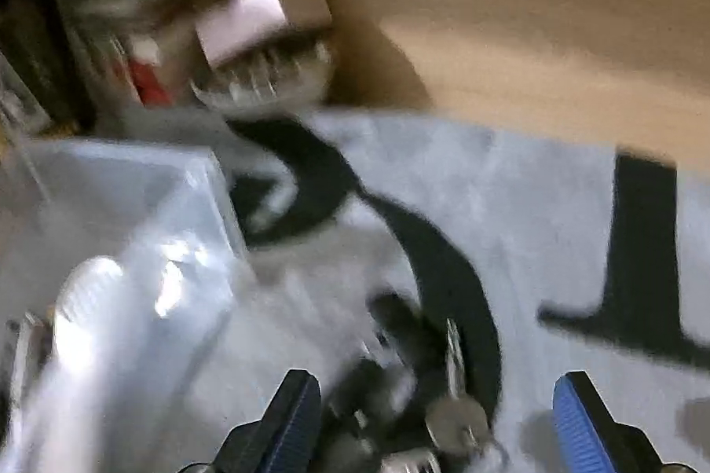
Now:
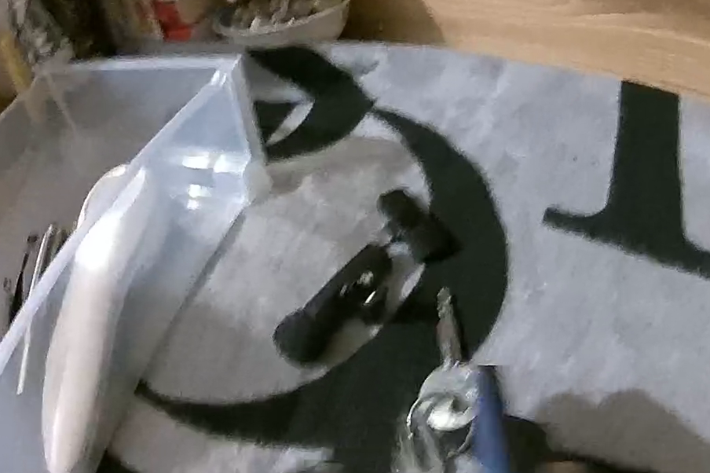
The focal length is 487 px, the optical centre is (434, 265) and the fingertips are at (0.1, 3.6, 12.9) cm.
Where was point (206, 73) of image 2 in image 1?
[186, 167]
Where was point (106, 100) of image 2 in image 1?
[83, 184]
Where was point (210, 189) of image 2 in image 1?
[193, 285]
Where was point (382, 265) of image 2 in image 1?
[373, 375]
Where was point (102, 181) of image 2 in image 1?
[82, 271]
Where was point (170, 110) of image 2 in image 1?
[148, 200]
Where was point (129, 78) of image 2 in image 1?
[105, 166]
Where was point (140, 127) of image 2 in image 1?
[119, 215]
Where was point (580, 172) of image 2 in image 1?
[574, 261]
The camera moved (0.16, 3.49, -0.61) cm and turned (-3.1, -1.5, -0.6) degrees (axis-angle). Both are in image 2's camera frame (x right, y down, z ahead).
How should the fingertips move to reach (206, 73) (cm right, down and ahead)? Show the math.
In image 1: (186, 167)
Lens distortion: too large to triangulate
Estimated depth: about 19.1 cm
Right of the camera: about -10.3 cm
Down from the camera: about -8.7 cm
From the fingertips = (right, down, depth) - fingertips = (-10.3, -8.7, 19.1) - (0.1, 3.6, 12.9) = (-10.4, -12.3, 6.2) cm
Would closing now pinch that exact spot? no
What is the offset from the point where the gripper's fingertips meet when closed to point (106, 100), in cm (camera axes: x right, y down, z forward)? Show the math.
In image 1: (83, 184)
Lens distortion: too large to triangulate
Estimated depth: about 21.9 cm
Right of the camera: about -18.7 cm
Down from the camera: about -9.4 cm
From the fingertips = (right, down, depth) - fingertips = (-18.7, -9.4, 21.9) - (0.1, 3.6, 12.9) = (-18.8, -13.0, 9.0) cm
Would closing now pinch that exact spot? no
